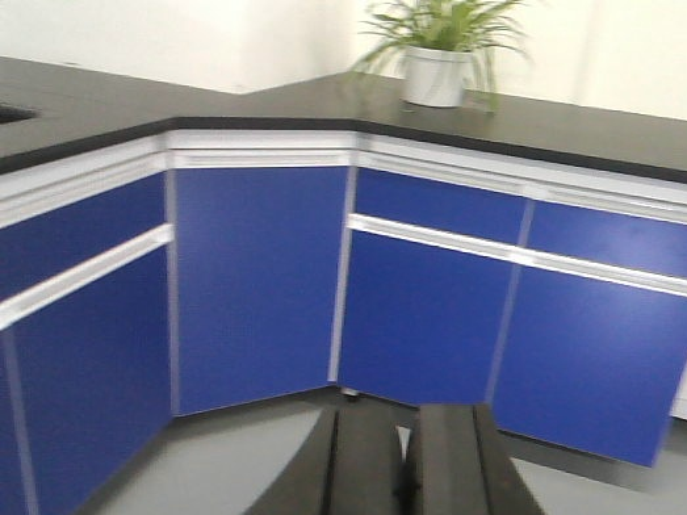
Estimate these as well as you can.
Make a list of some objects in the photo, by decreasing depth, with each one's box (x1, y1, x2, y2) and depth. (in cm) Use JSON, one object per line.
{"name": "potted green plant", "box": [353, 0, 525, 106], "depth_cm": 154.0}
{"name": "blue cabinet", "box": [339, 233, 512, 405], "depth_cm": 152.0}
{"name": "blue cabinet", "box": [177, 167, 347, 414], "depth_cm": 139.8}
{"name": "blue cabinet", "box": [0, 173, 164, 300], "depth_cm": 93.7}

